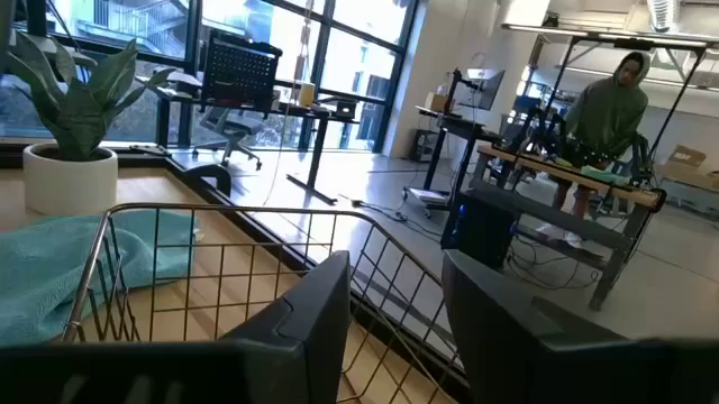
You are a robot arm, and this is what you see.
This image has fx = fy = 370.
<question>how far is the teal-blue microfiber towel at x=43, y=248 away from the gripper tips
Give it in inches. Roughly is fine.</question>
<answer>Close to 16 inches.</answer>
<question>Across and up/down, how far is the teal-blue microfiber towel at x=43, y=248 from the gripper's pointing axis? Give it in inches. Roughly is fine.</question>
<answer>Go 13 inches left and 4 inches down.</answer>
